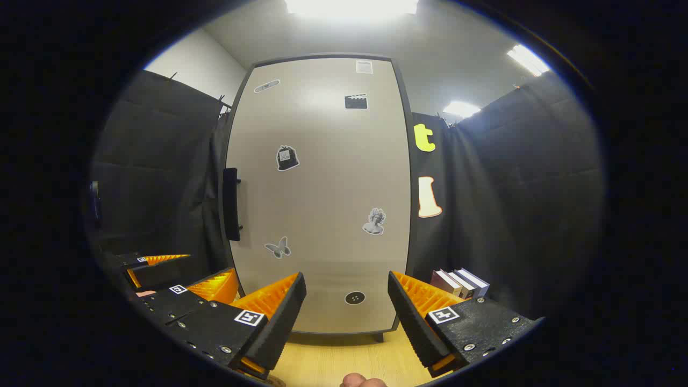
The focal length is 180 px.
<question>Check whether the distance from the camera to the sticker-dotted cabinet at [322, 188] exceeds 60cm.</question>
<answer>No</answer>
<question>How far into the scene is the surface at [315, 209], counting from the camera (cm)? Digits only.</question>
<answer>29.4</answer>
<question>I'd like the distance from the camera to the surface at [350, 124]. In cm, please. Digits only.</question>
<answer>28.9</answer>
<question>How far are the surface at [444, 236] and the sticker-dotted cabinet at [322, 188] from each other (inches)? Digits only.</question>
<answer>37.2</answer>
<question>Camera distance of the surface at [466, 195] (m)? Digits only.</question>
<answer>0.820</answer>
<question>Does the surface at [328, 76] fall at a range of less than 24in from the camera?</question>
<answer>Yes</answer>
